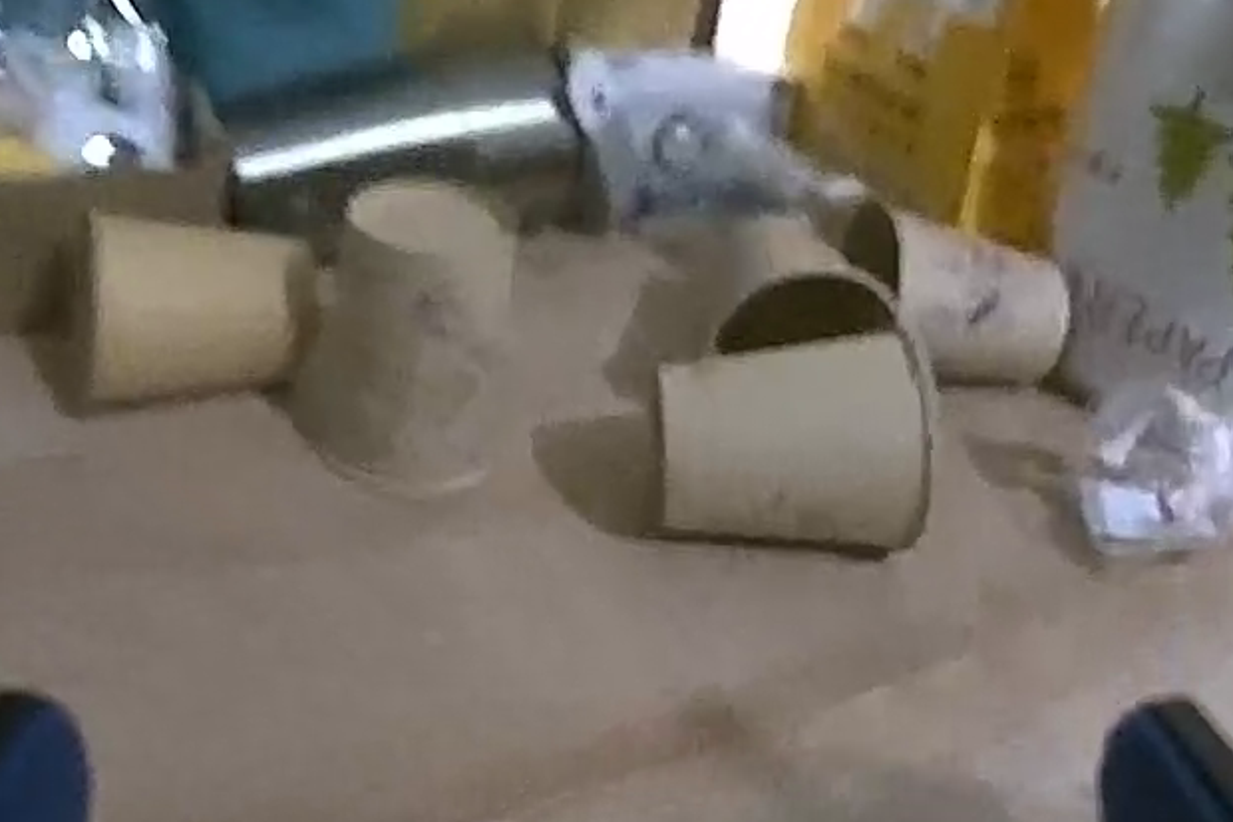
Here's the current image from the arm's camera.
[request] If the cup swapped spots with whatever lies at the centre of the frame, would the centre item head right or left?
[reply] Right
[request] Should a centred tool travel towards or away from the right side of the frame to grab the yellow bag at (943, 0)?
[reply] Towards
